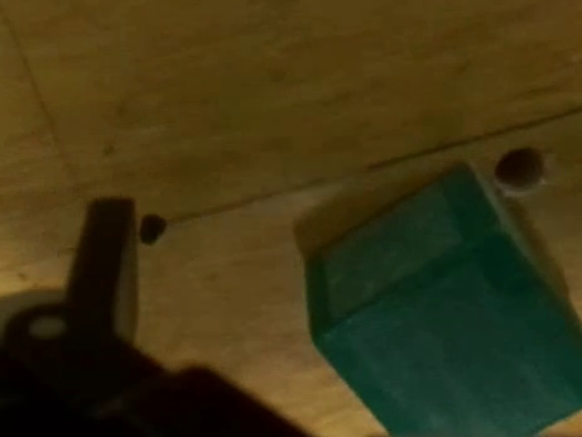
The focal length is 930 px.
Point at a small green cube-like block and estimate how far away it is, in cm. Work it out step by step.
Position in the image: (448, 334)
Edges: (353, 387), (548, 271)
Span in the image = sqrt((548 - 353)**2 + (387 - 271)**2) = 227 px
Real span ~ 3.5 cm
Depth = focal length * real span / span in the image = 930 * 3.5 / 227 = 14.3 cm
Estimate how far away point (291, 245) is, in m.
0.171
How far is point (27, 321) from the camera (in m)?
0.113
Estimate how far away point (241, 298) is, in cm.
17.6
